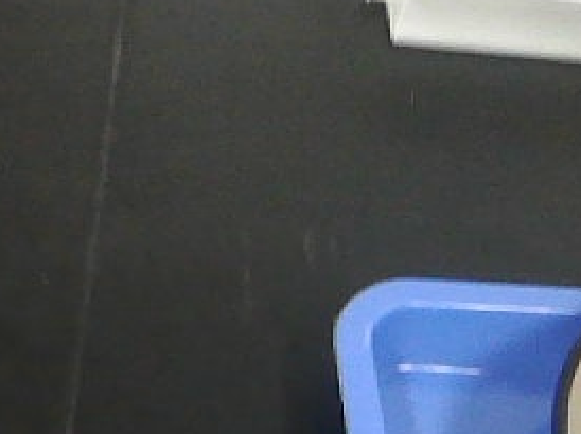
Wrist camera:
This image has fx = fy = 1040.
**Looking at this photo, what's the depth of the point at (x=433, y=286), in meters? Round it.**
0.43 m

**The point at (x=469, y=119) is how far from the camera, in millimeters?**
574 mm

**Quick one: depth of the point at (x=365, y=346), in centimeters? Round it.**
41 cm

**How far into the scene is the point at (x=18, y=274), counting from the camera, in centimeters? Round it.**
44 cm

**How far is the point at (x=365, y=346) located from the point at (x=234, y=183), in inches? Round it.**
5 in

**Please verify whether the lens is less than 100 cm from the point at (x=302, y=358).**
yes

